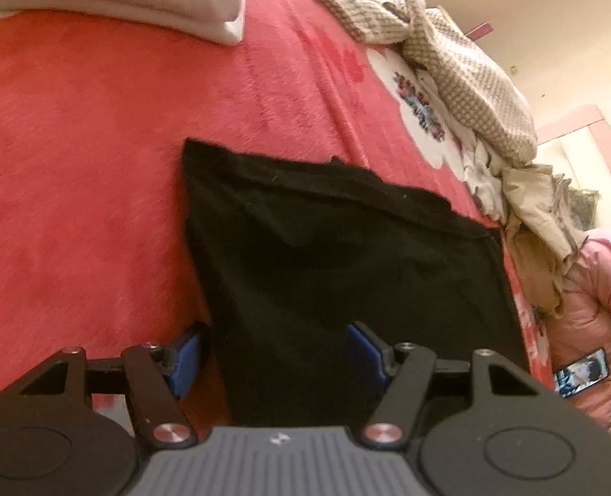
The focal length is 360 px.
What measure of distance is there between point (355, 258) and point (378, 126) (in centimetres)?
18.6

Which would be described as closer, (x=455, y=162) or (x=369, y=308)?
(x=369, y=308)

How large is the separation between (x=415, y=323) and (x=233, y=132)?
17.4 centimetres

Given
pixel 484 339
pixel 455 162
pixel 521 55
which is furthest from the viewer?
pixel 521 55

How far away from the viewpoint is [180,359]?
0.098 metres

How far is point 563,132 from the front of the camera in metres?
1.353

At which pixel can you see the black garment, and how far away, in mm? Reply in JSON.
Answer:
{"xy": [351, 262], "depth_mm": 213}

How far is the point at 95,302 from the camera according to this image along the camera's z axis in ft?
0.381

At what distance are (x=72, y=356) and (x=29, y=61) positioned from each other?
0.485ft

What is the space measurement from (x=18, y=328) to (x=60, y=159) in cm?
7.3

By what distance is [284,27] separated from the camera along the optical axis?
294 mm

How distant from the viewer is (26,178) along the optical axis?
0.109m

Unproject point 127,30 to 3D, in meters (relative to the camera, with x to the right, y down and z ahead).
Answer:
(-0.105, -0.132, 0.166)

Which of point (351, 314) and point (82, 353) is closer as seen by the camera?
point (82, 353)

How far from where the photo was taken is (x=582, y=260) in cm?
59.1

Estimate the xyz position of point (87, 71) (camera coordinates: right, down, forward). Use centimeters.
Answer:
(-11.0, -9.1, 14.1)

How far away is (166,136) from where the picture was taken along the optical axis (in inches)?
6.45

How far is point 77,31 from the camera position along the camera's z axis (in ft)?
0.466

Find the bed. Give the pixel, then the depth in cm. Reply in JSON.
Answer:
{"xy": [50, 147], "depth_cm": 11.9}
